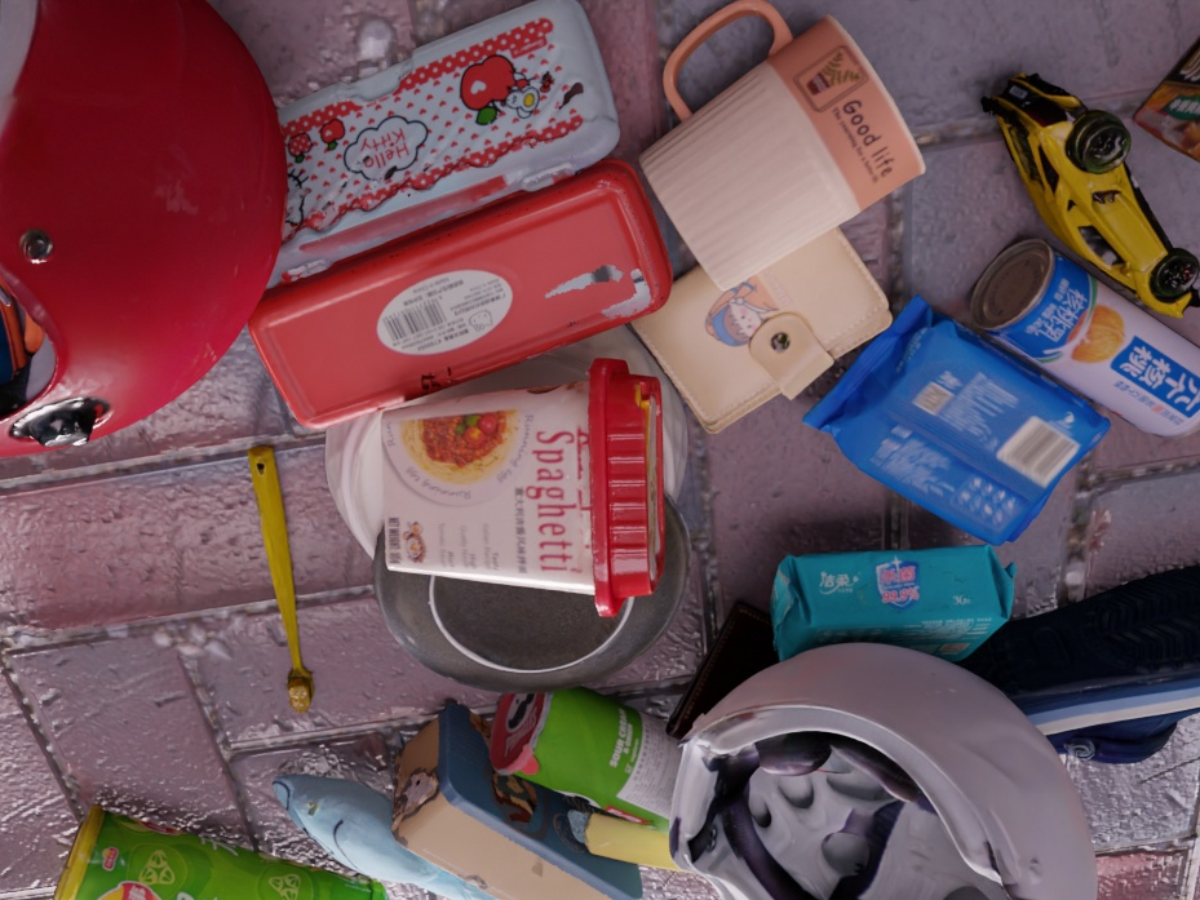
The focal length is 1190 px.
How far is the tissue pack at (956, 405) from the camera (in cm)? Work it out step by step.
Opposite edges: (854, 360), (1056, 487)
Actual span parallel to the image plane ≈ 13.1 cm
Span in pixels = √((1056 - 854)² + (487 - 360)²) = 239 px
Distance = focal length × actual span / span in pixels = 1190 × 13.1 / 239 = 65.2 cm
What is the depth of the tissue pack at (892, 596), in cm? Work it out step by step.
Opposite edges: (771, 602), (1013, 602)
Actual span parallel to the image plane ≈ 14.1 cm
Span in pixels = 1013 - 771 = 242 px
Distance = focal length × actual span / span in pixels = 1190 × 14.1 / 242 = 69.3 cm
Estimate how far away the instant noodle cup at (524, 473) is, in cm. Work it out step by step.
Opposite edges: (382, 484), (665, 484)
Actual span parallel to the image plane ≈ 13.5 cm
Span in pixels = 665 - 382 = 283 px
Distance = focal length × actual span / span in pixels = 1190 × 13.5 / 283 = 56.8 cm
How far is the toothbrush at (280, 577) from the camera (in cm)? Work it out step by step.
Opposite edges: (260, 445), (305, 712)
Actual span parallel to the image plane ≈ 16.3 cm
Span in pixels = √((305 - 260)² + (712 - 445)²) = 271 px
Distance = focal length × actual span / span in pixels = 1190 × 16.3 / 271 = 71.6 cm
